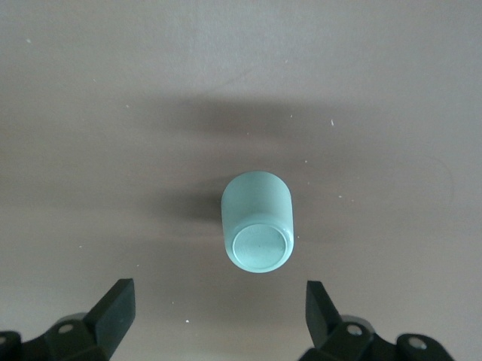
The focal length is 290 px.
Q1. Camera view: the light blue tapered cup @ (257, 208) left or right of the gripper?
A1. right

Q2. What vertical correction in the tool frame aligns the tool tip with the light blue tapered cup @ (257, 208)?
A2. up: 1.1 in

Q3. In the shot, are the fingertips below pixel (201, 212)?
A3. yes

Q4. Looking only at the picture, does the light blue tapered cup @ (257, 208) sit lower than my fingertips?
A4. no

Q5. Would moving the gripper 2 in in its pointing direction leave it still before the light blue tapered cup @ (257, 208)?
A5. yes

